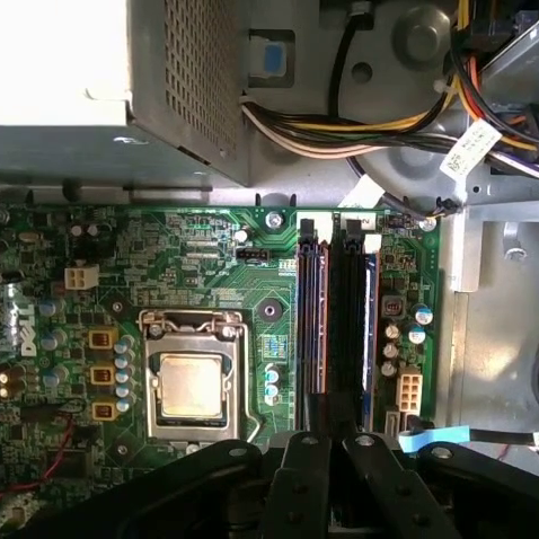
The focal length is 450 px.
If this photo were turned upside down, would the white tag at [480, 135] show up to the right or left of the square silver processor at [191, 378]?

Left.

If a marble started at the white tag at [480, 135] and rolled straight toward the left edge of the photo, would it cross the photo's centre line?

Yes.

